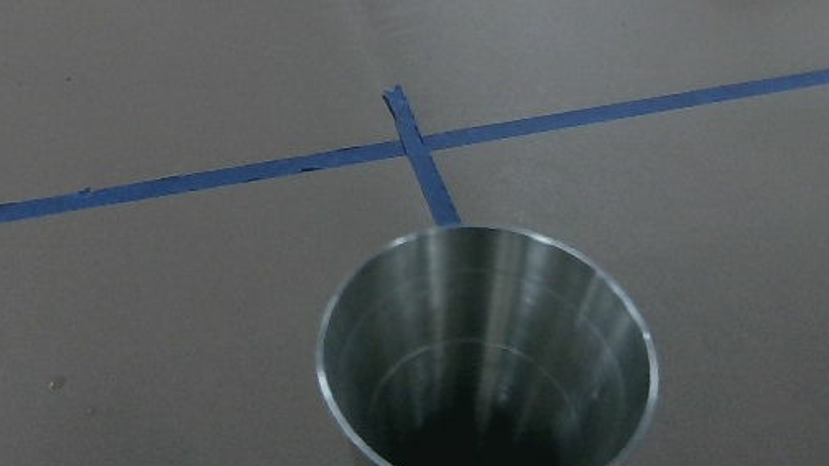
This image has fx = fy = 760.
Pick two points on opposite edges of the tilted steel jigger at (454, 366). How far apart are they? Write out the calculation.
Physical size: about 7.5 cm
Endpoints: (317, 363), (656, 372)
Size in the image = sqrt((656 - 317)^2 + (372 - 363)^2) = 339 px
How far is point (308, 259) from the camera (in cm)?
28.4
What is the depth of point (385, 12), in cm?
40.8
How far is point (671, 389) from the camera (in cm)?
25.0
